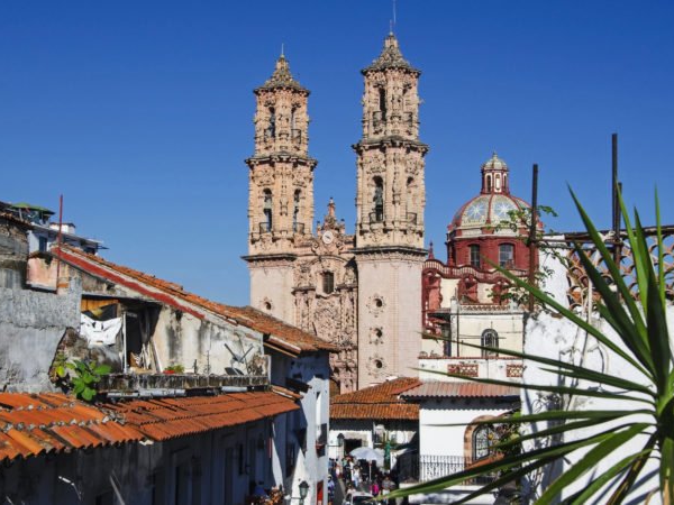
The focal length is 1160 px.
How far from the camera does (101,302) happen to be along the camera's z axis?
18175mm

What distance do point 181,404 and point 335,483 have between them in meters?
29.3

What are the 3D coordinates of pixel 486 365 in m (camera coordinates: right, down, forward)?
(4.63, 3.48, 35.91)

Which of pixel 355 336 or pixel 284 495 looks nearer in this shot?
pixel 284 495

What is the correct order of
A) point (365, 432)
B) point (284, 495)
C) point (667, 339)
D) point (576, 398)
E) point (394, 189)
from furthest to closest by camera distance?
point (394, 189) > point (365, 432) > point (284, 495) > point (576, 398) > point (667, 339)

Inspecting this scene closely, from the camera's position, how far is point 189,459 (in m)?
18.3

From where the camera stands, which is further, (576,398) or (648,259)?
(576,398)

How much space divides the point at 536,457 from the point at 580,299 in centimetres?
697

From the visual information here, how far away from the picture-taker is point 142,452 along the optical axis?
50.3ft

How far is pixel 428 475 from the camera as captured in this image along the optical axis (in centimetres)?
3286

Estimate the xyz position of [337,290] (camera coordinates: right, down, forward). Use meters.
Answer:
(0.03, 2.28, 70.34)

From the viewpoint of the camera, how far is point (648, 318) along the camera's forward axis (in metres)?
7.37

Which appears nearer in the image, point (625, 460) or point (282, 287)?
point (625, 460)

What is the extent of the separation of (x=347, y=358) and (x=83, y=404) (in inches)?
2217

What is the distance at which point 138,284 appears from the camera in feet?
75.2

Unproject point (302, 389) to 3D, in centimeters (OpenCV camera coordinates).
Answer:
(-86, 345, 2910)

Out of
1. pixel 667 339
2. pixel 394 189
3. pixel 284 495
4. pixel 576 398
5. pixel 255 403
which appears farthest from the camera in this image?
pixel 394 189

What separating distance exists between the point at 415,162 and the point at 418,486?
198 feet

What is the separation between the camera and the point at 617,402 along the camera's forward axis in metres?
11.8

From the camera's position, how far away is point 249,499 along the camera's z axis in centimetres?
2268

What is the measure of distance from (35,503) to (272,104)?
61.0 metres

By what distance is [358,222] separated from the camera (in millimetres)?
67682

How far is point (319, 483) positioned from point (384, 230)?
32304 mm
